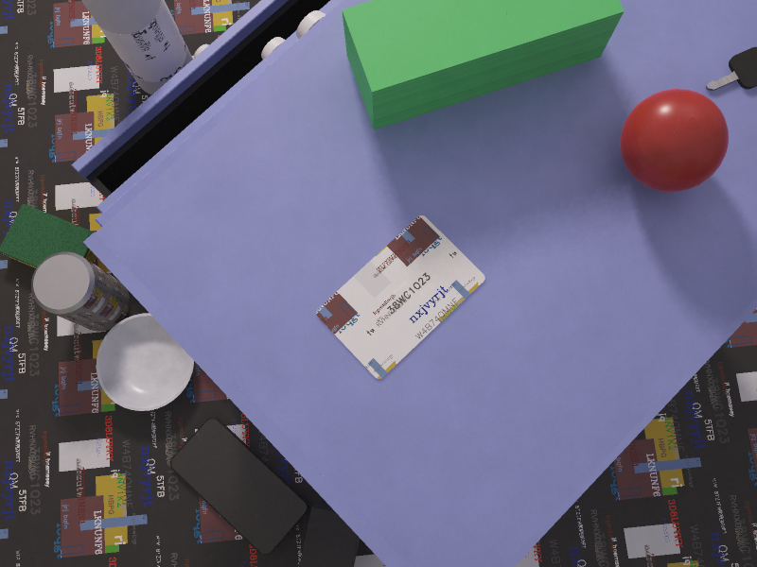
the ball at pixel (674, 140) depth - 41.9 cm
Euclidean distance the bowl at pixel (142, 364) to the ball at pixel (674, 140) - 67.9 cm
less depth (the bowl at pixel (142, 364) vs the block at pixel (465, 48)) - the block
